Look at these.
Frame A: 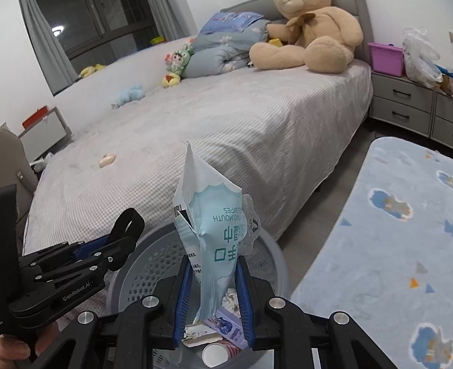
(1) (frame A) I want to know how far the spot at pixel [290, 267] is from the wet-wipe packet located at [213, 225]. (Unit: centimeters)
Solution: 67.7 centimeters
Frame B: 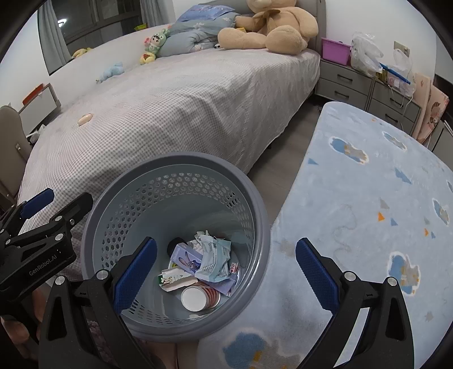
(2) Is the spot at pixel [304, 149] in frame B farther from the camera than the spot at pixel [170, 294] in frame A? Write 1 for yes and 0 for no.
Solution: 1
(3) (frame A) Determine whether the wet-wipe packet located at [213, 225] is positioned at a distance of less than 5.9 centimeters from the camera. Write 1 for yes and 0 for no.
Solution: 0
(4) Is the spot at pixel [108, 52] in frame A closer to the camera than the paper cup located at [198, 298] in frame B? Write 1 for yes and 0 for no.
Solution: 0
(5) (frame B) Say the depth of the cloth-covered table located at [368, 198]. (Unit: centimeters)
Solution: 19.7 centimeters
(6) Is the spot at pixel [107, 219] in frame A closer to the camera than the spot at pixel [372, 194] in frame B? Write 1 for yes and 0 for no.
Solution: 0
